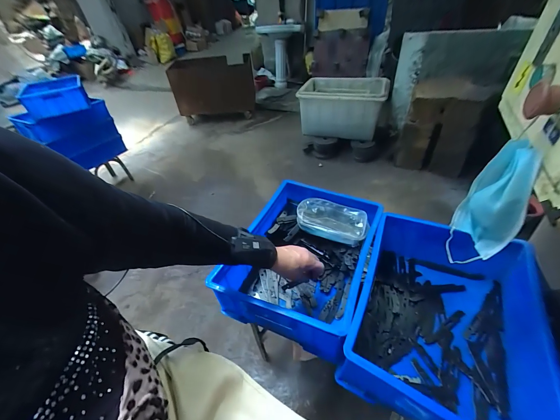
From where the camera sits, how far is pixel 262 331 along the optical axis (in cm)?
99.9

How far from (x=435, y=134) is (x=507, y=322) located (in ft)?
5.168

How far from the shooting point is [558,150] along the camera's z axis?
0.269 m

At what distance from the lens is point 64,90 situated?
1.720 metres

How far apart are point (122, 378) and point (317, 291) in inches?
20.21

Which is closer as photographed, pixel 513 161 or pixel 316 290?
pixel 513 161

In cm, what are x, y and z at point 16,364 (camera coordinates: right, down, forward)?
(-14.1, 8.3, 13.3)

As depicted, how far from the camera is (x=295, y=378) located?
1.084 metres

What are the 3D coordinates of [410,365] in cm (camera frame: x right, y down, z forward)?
(26.2, 31.2, 50.5)

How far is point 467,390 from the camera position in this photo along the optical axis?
469 millimetres

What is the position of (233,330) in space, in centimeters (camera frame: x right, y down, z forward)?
(-22.2, 57.9, 119.7)

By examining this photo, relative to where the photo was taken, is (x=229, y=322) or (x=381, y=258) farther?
(x=229, y=322)

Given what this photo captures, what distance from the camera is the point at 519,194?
310mm

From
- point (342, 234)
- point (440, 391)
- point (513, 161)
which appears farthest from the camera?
point (342, 234)

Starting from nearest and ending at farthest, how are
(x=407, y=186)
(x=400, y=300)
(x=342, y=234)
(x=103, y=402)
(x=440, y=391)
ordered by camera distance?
(x=103, y=402) < (x=440, y=391) < (x=400, y=300) < (x=342, y=234) < (x=407, y=186)

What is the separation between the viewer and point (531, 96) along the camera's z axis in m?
0.283

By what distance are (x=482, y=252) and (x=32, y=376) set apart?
505 mm

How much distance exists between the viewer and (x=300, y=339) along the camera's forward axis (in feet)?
1.691

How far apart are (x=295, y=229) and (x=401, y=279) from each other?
1.014 ft

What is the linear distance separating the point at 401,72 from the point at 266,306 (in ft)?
7.684

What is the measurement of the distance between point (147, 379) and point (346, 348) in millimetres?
318

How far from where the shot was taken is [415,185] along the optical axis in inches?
77.42

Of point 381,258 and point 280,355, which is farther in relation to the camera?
point 280,355
